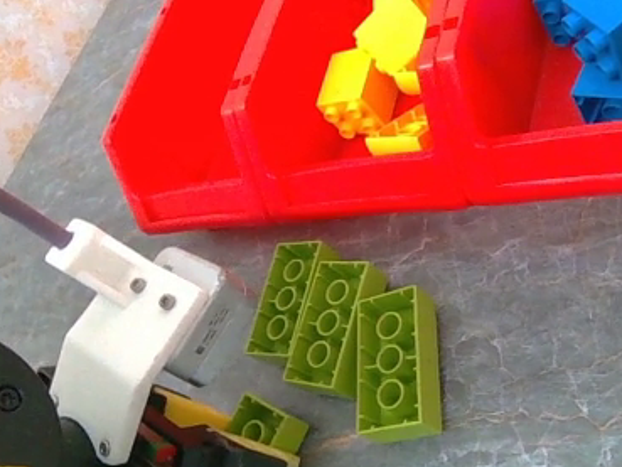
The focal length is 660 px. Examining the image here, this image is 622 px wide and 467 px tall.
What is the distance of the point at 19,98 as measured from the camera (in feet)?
2.641

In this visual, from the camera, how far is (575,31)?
0.258 metres

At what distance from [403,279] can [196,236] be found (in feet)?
0.589

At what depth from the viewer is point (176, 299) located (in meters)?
0.239

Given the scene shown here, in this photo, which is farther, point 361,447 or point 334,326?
point 334,326

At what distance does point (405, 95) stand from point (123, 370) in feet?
0.755

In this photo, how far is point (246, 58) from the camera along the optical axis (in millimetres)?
362

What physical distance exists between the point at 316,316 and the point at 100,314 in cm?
11.3

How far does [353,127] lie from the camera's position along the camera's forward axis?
386mm

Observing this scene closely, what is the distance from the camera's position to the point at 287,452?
312mm

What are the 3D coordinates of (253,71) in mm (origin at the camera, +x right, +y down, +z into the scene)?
(-29, -85, 352)

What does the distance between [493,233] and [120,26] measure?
557 millimetres

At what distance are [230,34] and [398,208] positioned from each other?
249 mm

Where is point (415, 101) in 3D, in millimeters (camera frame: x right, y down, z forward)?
(60, -75, 376)

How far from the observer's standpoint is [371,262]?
348mm

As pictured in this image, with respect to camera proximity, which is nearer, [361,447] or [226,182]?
[361,447]

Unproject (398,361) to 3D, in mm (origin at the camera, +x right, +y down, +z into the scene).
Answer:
(39, 57, 291)

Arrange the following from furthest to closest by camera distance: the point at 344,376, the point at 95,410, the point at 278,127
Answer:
the point at 278,127, the point at 344,376, the point at 95,410

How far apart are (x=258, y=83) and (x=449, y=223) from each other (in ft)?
0.406

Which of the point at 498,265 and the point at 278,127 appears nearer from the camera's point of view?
the point at 498,265

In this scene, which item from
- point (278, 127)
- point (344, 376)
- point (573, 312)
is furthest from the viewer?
point (278, 127)

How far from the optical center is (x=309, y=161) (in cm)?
37.7

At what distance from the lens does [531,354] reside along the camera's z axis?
269 millimetres
